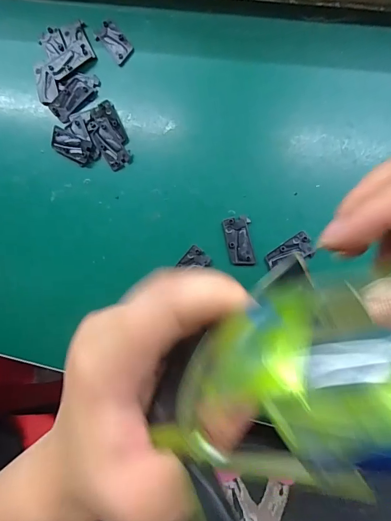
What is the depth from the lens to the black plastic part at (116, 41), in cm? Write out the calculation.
Opposite edges: (102, 22), (132, 55)
Actual size parallel to the image plane ≈ 3.2 cm
Size in pixels = sqrt((132 - 102)^2 + (55 - 22)^2) = 45 px
Focal length ≈ 370 px
Distance = focal length * actual size / size in pixels = 370 * 3.2 / 45 = 26.3 cm
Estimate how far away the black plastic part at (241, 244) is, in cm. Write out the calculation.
Opposite edges: (235, 217), (242, 266)
Actual size parallel to the image plane ≈ 3.4 cm
Size in pixels = sqrt((242 - 235)^2 + (266 - 217)^2) = 49 px
Distance = focal length * actual size / size in pixels = 370 * 3.4 / 49 = 25.7 cm
